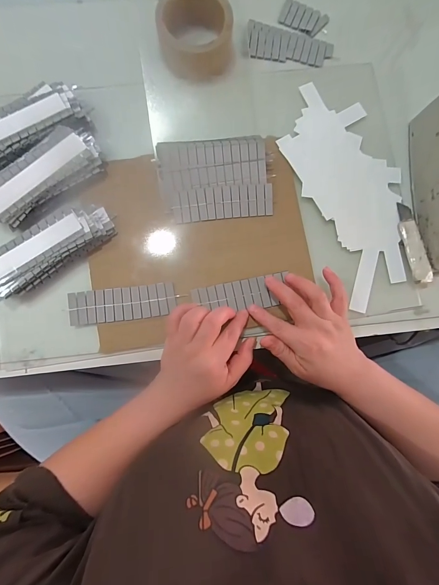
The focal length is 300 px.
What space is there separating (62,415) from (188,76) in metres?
0.516

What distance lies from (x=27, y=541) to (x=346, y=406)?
1.062 feet

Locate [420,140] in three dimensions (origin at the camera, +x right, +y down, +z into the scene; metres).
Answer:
(0.262, -0.199, 0.396)

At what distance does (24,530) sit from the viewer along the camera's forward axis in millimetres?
262

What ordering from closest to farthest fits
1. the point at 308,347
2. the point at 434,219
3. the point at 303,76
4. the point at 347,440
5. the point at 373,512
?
the point at 373,512 < the point at 347,440 < the point at 308,347 < the point at 434,219 < the point at 303,76

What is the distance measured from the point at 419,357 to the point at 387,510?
1.110 ft

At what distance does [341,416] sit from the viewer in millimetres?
320

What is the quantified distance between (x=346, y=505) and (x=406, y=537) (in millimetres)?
39

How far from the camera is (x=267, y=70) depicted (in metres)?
0.419

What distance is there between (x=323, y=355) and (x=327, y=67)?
15.64 inches

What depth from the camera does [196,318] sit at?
0.325 meters

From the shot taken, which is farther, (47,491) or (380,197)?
(380,197)

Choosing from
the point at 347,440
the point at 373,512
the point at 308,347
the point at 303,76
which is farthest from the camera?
the point at 303,76

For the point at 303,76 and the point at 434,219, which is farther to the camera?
the point at 303,76

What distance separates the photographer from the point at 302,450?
272mm

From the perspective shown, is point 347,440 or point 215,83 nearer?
point 347,440

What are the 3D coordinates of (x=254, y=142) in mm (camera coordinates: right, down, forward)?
(42, -182, 368)

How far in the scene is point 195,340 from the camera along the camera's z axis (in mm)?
325

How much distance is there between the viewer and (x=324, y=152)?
403 mm

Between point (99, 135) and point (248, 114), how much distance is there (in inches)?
7.75

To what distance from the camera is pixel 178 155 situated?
14.42 inches

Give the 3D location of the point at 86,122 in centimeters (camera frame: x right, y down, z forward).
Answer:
(-16.8, -21.4, 38.3)

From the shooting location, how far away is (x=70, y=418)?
473 mm
